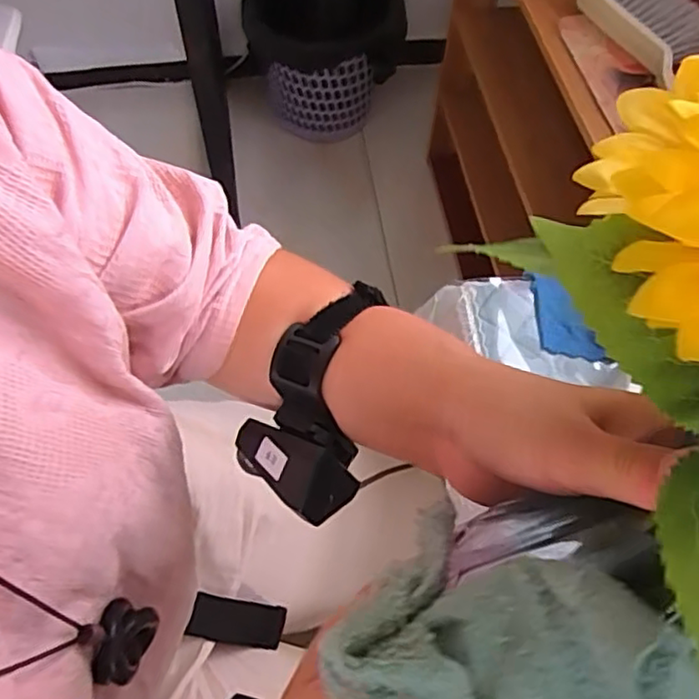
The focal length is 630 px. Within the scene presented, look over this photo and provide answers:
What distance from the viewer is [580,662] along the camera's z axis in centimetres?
19.2

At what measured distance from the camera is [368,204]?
4.523 ft

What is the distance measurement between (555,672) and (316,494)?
137 mm

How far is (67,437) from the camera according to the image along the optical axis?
0.264 metres

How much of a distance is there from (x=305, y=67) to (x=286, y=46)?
0.154ft

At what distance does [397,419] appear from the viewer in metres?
0.284

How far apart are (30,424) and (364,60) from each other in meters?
1.017

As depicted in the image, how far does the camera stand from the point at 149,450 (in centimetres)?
32.4

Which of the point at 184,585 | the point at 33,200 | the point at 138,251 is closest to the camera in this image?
the point at 33,200

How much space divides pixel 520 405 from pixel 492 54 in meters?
0.869

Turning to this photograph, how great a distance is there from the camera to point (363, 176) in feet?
4.486

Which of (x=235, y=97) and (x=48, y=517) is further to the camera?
(x=235, y=97)

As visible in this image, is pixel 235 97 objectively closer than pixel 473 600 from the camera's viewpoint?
No

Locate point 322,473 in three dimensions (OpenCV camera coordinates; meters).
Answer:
(-0.012, 0.056, 0.303)

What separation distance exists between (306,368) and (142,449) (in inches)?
3.46

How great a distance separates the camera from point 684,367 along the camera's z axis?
0.473 ft

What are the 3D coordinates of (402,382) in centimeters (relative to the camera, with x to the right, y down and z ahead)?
(2.4, 1.3, 28.2)

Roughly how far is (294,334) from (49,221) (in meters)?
0.127

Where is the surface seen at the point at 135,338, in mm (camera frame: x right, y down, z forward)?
(-109, -7, 331)

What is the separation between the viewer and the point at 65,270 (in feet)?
0.782

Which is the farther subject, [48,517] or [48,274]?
[48,517]

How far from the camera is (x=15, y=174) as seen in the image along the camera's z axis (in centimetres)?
21.8

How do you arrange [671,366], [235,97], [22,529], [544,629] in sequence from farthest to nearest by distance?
[235,97] → [22,529] → [544,629] → [671,366]
